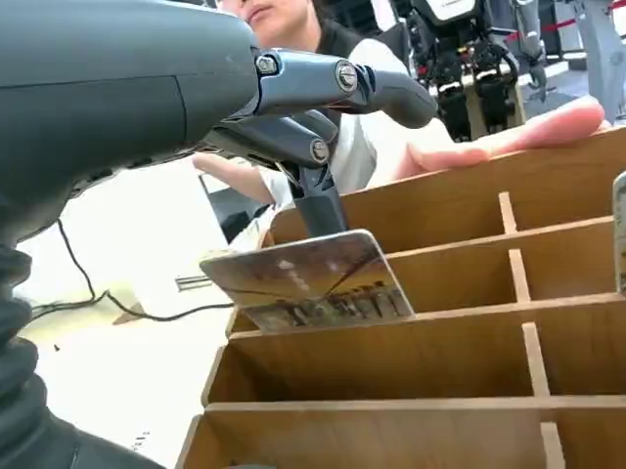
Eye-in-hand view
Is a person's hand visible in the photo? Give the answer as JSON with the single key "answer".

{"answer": "yes"}

How far is the spot at (514, 191) from me, looking through this camera?

Around 0.148m.

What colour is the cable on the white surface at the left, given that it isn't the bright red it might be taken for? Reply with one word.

Black

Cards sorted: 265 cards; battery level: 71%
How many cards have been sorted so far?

So far, 265 cards have been sorted.

What is the distance between the camera and the point @ (310, 279)?

Around 0.120m.

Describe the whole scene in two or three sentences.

A dark robotic hand holds a thin rectangular card with a picture on it above a wooden organizer divided into compartments. Behind the organizer is a person whose face is only partly in view, with a hand reaching along its edge. A white surface with a black cable lies to the left, and robotic-looking machinery stands in the background.

Length of the straight line joining the point @ (310, 279) and the spot at (339, 418)?

Around 0.037m.

